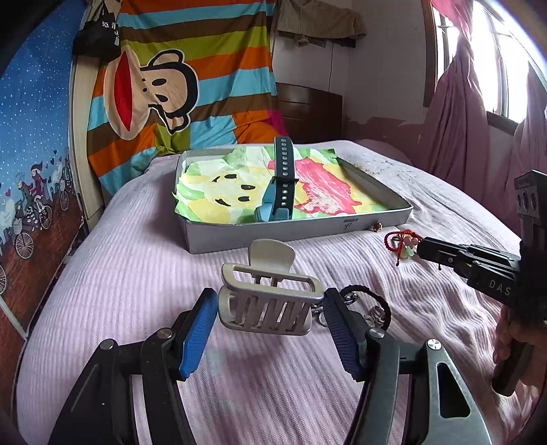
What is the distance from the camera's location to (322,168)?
0.42m

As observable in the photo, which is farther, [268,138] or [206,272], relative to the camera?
[268,138]

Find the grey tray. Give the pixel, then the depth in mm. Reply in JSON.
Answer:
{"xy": [294, 232], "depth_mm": 216}

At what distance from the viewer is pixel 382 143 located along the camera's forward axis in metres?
1.13

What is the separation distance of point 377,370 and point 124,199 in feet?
1.16

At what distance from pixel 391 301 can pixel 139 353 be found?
206 mm

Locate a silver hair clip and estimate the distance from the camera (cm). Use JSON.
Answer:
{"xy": [270, 301], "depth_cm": 10.6}

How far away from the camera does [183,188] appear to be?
0.854 ft

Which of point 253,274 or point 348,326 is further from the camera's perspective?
point 253,274

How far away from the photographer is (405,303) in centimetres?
17.4

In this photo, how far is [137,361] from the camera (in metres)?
0.06

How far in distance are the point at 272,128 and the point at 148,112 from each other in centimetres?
80.1

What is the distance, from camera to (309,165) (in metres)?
0.42

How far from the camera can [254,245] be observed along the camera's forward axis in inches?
5.04

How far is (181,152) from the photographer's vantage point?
1.04 m

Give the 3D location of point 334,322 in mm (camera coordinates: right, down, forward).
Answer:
(31, 41, 93)

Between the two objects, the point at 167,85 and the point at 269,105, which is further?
the point at 269,105

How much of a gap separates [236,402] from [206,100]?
4.867ft

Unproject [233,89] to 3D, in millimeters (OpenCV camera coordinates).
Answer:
(-243, -993, 1128)

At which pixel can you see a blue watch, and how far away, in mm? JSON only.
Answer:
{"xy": [279, 191], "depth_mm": 192}
